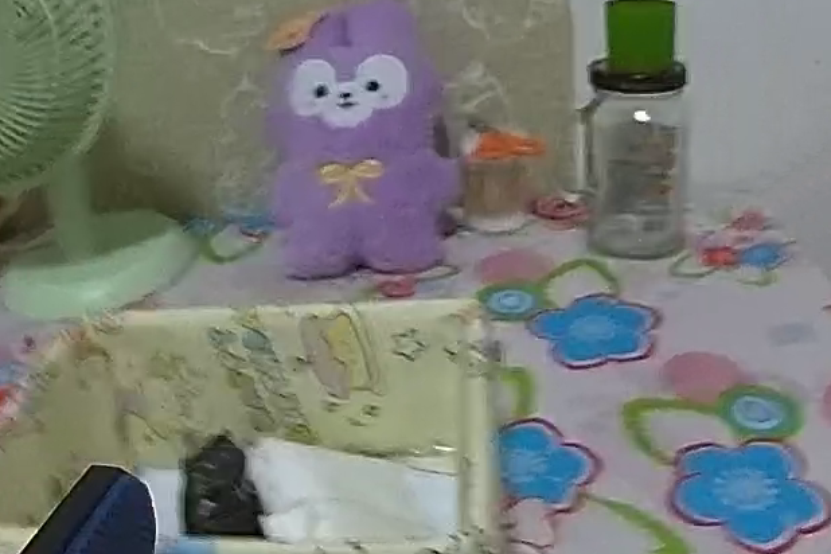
Q1. With a gradient filter shading the upper part of the frame, which of the purple plush or the green lid receives heavier shading? Answer in JSON.
A1. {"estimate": "the green lid"}

Q2. Counting items across the picture from one side, which side, left or right, should you count from for the purple plush to be counted after the green lid? Answer in JSON.
A2. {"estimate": "right"}

Q3. If you walked around to the far side and faced the camera, would the purple plush be on your right or left relative to the green lid? Answer in JSON.
A3. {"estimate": "right"}

Q4. Measuring in pixels up from the bottom edge of the photo, is the purple plush at a greater height than the green lid? Answer in JSON.
A4. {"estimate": "no"}

